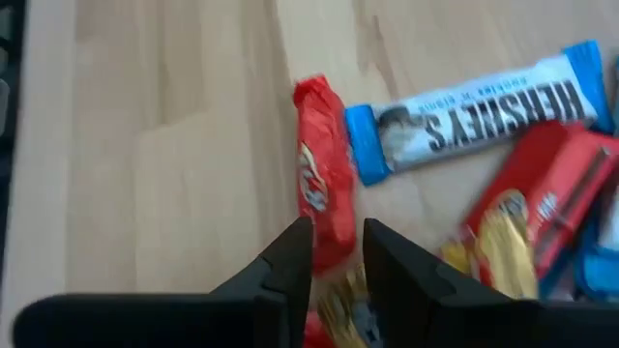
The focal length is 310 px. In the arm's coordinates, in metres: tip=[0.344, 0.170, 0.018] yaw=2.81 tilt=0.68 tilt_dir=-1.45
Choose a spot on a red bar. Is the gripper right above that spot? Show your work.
Red bar: pixel (324, 193)
Going straight down, the gripper lands at: (342, 229)
Gap right in the picture: about -0.006 m
Gap up in the picture: about 0.013 m
Picture right, in the arm's axes = (cos(yaw), sin(yaw)) = (cos(2.81), sin(2.81)) = (-0.946, 0.326)
Picture up, in the arm's axes = (-sin(yaw), cos(yaw)) = (-0.326, -0.946)
Move = gap right * picture right + gap up * picture up = -0.006 * (-0.946, 0.326) + 0.013 * (-0.326, -0.946) = (0.001, -0.014) m
New position = tip + move = (0.344, 0.170) + (0.001, -0.014) = (0.345, 0.156) m
Length of the move = sqrt(0.001^2 + (-0.014)^2) = 0.014 m
Lined up (within 0.02 m)? 0.014 < 0.02, so yes
